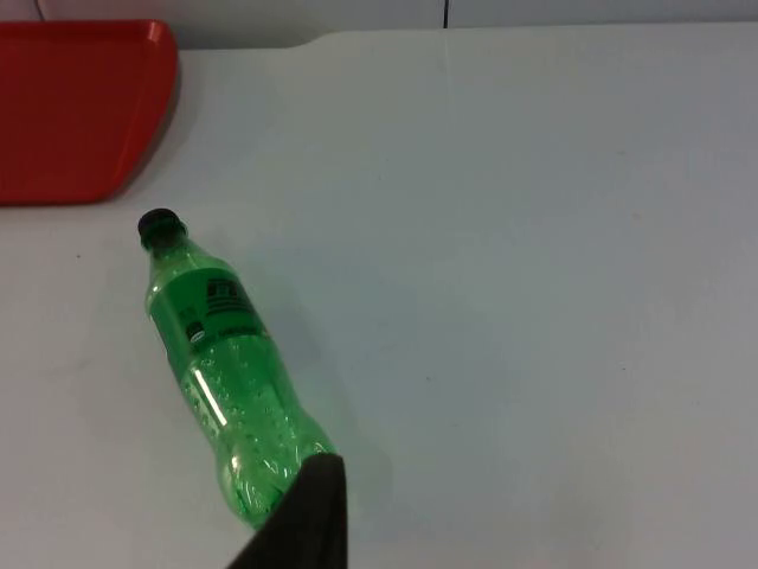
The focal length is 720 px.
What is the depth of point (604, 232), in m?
0.538
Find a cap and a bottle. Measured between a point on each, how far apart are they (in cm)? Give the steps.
Cap: at (159, 224), depth ≈ 49.2 cm
Bottle: at (225, 360), depth ≈ 40.0 cm
Offset in the image plane ≈ 10.7 cm
Depth offset = 49.2 - 40.0 = 9.2 cm
Distance = √(offset in the image plane² + depth offset²) = √(10.7² + 9.2²) = 14.1 cm
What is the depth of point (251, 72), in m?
0.677
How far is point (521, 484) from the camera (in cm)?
41.4
